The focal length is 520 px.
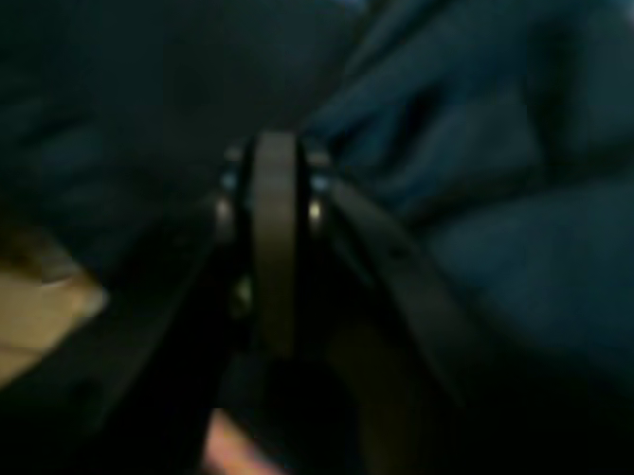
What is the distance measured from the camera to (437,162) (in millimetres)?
151

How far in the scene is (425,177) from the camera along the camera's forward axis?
151 millimetres

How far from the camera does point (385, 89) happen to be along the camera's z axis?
0.494 feet

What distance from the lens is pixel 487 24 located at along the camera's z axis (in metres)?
0.148

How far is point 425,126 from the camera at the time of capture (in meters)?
0.153

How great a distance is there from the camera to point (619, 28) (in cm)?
14.2

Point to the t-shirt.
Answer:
(530, 146)

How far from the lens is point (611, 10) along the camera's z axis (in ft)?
0.469
